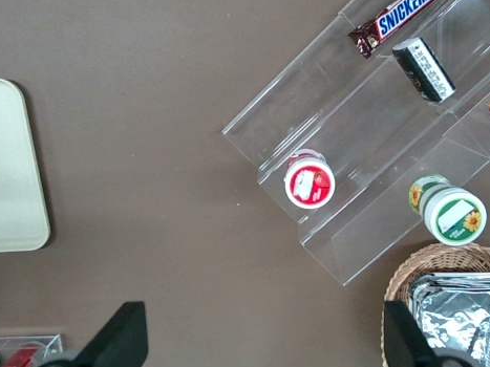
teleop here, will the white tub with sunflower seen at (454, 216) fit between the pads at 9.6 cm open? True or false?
True.
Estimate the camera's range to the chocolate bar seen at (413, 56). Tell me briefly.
Looking through the camera, the chocolate bar seen at (413, 56) is about 40.7 cm away.
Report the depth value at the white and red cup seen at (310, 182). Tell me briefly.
The white and red cup seen at (310, 182) sits 41.2 cm from the camera.
